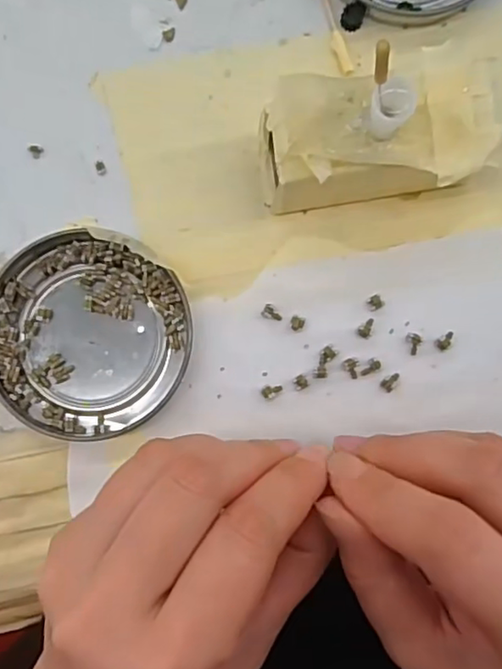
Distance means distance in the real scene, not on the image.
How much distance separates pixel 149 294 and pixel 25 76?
104 millimetres

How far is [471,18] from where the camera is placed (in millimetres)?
256

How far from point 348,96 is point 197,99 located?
2.63 inches

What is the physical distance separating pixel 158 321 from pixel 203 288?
22mm

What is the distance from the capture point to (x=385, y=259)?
242mm

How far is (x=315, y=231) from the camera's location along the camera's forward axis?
24.5 centimetres

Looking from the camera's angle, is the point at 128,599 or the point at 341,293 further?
the point at 341,293

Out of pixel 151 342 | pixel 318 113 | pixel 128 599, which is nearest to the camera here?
pixel 128 599

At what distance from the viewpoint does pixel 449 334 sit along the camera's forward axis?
23.7 centimetres

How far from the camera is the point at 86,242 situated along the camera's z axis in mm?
240

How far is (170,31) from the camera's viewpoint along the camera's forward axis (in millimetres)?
256

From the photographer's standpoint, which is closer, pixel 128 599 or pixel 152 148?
pixel 128 599

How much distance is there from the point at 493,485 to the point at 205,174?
163 mm

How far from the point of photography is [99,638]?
13.8 centimetres

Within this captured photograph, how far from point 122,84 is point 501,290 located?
17.4 centimetres

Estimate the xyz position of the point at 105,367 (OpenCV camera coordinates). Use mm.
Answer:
(-57, 14, 236)

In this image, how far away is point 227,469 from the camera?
160mm

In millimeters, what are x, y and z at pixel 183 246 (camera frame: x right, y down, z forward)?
(-27, -35, 244)

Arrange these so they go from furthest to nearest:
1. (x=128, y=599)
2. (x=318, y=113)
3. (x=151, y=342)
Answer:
(x=151, y=342), (x=318, y=113), (x=128, y=599)

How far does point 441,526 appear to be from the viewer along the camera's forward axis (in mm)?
144

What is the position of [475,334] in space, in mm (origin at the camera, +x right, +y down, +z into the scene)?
(89, 1, 239)

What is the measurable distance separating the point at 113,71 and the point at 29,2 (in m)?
0.04

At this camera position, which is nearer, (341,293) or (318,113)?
(318,113)
